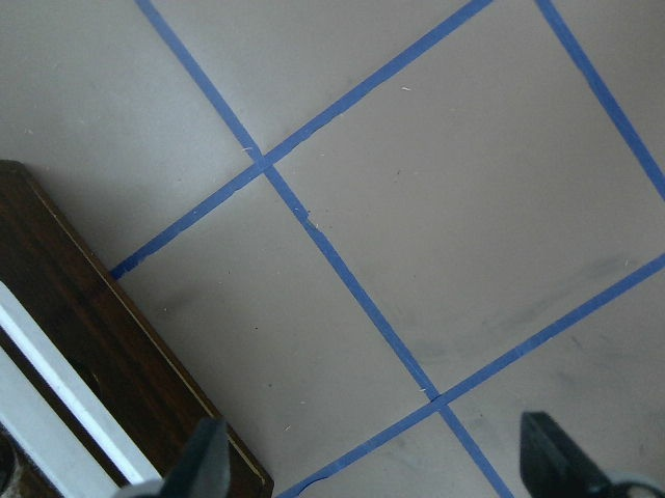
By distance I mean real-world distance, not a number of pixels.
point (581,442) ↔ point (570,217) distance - 19.2 cm
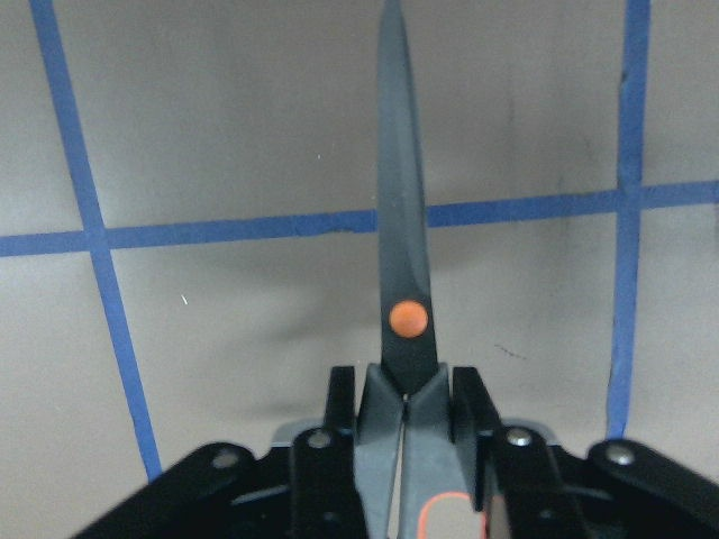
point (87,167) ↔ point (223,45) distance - 8.4 cm
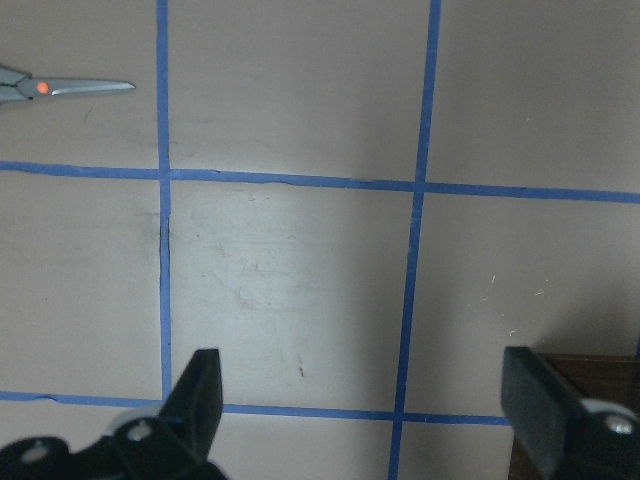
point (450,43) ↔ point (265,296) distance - 29.4 cm
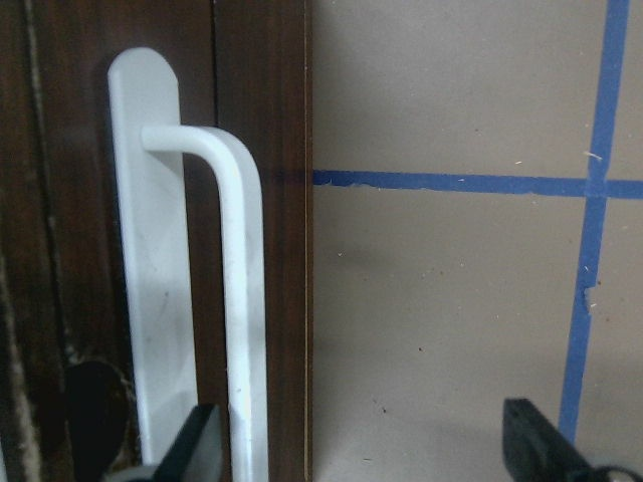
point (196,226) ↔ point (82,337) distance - 5.5 cm
